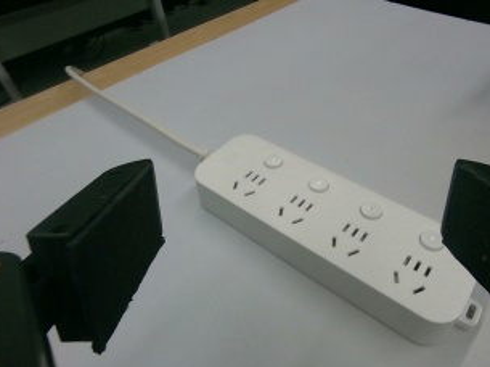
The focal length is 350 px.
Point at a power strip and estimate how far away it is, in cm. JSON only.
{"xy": [338, 234], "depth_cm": 22.4}
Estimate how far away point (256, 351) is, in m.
0.204
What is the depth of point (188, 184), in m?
0.302
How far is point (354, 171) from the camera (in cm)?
30.6
